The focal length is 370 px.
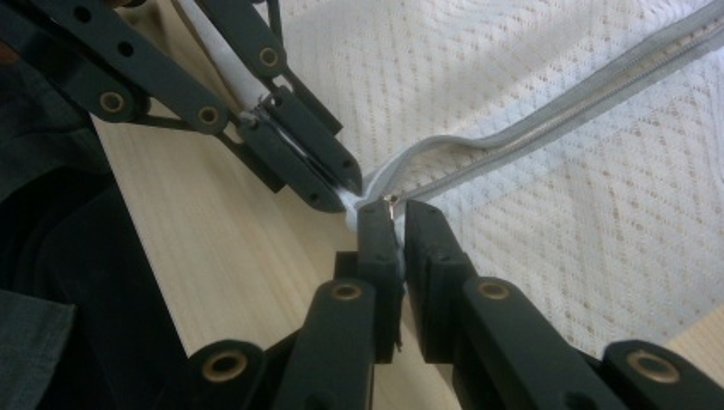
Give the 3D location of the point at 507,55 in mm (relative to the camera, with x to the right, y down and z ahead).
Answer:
(62, -63, 154)

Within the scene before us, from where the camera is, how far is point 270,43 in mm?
109

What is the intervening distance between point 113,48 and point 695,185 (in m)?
0.188

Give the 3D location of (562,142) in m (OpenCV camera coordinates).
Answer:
(0.079, -0.025, 0.144)

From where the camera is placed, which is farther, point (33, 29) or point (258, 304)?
point (258, 304)

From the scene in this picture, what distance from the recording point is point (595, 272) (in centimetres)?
13.0

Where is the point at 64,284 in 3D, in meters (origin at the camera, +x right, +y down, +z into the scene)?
(-0.146, 0.038, 0.180)

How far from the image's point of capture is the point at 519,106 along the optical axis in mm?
148

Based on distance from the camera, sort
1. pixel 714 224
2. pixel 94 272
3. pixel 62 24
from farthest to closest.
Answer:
pixel 94 272 → pixel 714 224 → pixel 62 24

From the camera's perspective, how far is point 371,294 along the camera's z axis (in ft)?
0.220

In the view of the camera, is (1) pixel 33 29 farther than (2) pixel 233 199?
No

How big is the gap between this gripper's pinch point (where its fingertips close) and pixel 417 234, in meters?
0.029

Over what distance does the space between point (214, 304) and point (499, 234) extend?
0.108m

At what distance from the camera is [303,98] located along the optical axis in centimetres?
12.2

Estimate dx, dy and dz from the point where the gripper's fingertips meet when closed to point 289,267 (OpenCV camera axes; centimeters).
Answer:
(-3.5, 1.4, 2.4)

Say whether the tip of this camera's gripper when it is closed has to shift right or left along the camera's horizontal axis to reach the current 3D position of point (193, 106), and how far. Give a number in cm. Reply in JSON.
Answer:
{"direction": "left", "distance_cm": 5.2}

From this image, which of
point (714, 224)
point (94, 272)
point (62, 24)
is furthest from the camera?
point (94, 272)

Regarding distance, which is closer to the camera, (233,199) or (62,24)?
(62,24)

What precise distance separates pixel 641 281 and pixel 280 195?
0.437ft

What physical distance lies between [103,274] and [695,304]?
0.809ft

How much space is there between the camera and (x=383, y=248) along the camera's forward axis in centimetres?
7.9

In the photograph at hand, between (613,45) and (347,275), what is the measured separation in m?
0.149

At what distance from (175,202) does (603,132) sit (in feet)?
0.560

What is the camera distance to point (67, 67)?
0.087 metres

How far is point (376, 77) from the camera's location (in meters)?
0.157

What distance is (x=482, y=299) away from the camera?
0.208 ft

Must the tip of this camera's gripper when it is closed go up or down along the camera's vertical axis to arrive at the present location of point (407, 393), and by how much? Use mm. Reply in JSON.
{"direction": "down", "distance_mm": 52}
